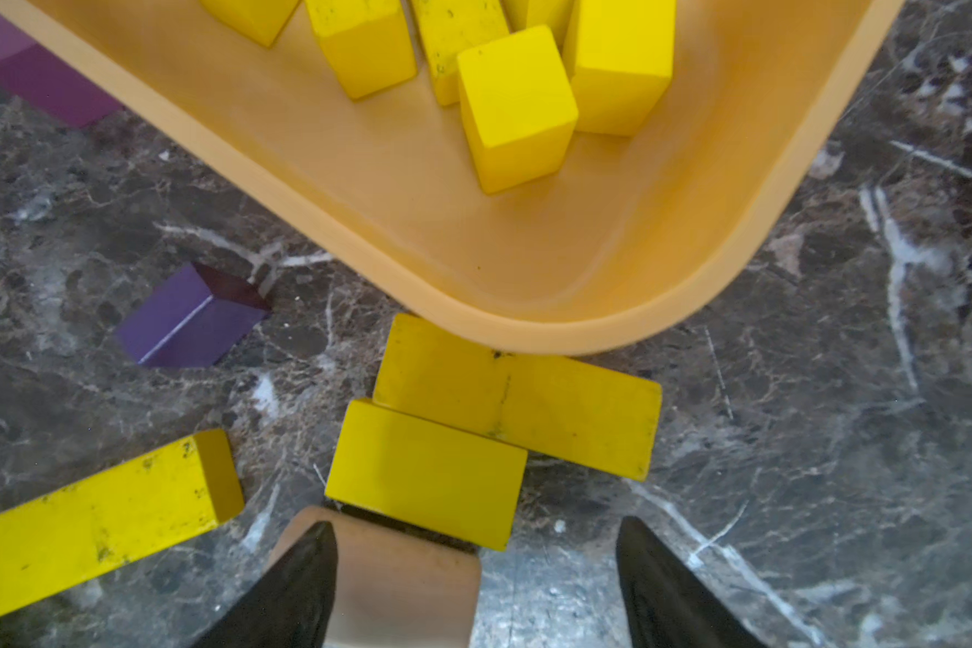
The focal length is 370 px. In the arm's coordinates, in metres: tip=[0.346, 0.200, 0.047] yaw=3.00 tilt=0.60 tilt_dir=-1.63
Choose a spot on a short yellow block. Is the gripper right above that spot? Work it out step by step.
Short yellow block: at (424, 474)
Going straight down, the gripper lands at: (482, 509)
Error right in the picture ≈ -0.019 m
Error up in the picture ≈ 0.009 m
Picture right, in the arm's axes = (cos(yaw), sin(yaw)) = (cos(3.00), sin(3.00)) = (-0.990, 0.141)
Picture up, in the arm's axes = (-sin(yaw), cos(yaw)) = (-0.141, -0.990)
Move = error right × picture right + error up × picture up = -0.019 × (-0.990, 0.141) + 0.009 × (-0.141, -0.990) = (0.018, -0.012) m
Goal = tip + move = (0.346, 0.200) + (0.018, -0.012) = (0.364, 0.188) m
Distance to move = √(0.018² + (-0.012)²) = 0.022 m
Lined up (within 0.02 m)? 0.022 ≥ 0.02, so no
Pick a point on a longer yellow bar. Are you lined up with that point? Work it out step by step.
Longer yellow bar: at (573, 418)
Going straight down, the gripper lands at: (482, 509)
Error right in the picture ≈ 0.029 m
Error up in the picture ≈ 0.026 m
Picture right, in the arm's axes = (cos(yaw), sin(yaw)) = (cos(3.00), sin(3.00)) = (-0.990, 0.141)
Picture up, in the arm's axes = (-sin(yaw), cos(yaw)) = (-0.141, -0.990)
Move = error right × picture right + error up × picture up = 0.029 × (-0.990, 0.141) + 0.026 × (-0.141, -0.990) = (-0.032, -0.022) m
Goal = tip + move = (0.346, 0.200) + (-0.032, -0.022) = (0.314, 0.178) m
Distance to move = √((-0.032)² + (-0.022)²) = 0.039 m
Lined up (within 0.02 m)? 0.039 ≥ 0.02, so no
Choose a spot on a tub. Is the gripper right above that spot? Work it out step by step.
Tub: at (522, 335)
Going straight down, the gripper lands at: (482, 509)
Error right in the picture ≈ 0.010 m
Error up in the picture ≈ 0.045 m
Picture right, in the arm's axes = (cos(yaw), sin(yaw)) = (cos(3.00), sin(3.00)) = (-0.990, 0.141)
Picture up, in the arm's axes = (-sin(yaw), cos(yaw)) = (-0.141, -0.990)
Move = error right × picture right + error up × picture up = 0.010 × (-0.990, 0.141) + 0.045 × (-0.141, -0.990) = (-0.016, -0.043) m
Goal = tip + move = (0.346, 0.200) + (-0.016, -0.043) = (0.330, 0.157) m
Distance to move = √((-0.016)² + (-0.043)²) = 0.046 m
Lined up (within 0.02 m)? 0.046 ≥ 0.02, so no
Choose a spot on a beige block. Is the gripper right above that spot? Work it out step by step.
Beige block: at (402, 583)
Going straight down, the gripper lands at: (482, 509)
Error right in the picture ≈ -0.022 m
Error up in the picture ≈ -0.015 m
Picture right, in the arm's axes = (cos(yaw), sin(yaw)) = (cos(3.00), sin(3.00)) = (-0.990, 0.141)
Picture up, in the arm's axes = (-sin(yaw), cos(yaw)) = (-0.141, -0.990)
Move = error right × picture right + error up × picture up = -0.022 × (-0.990, 0.141) + (-0.015) × (-0.141, -0.990) = (0.024, 0.012) m
Goal = tip + move = (0.346, 0.200) + (0.024, 0.012) = (0.370, 0.212) m
Distance to move = √(0.024² + 0.012²) = 0.027 m
Lined up (within 0.02 m)? 0.027 ≥ 0.02, so no
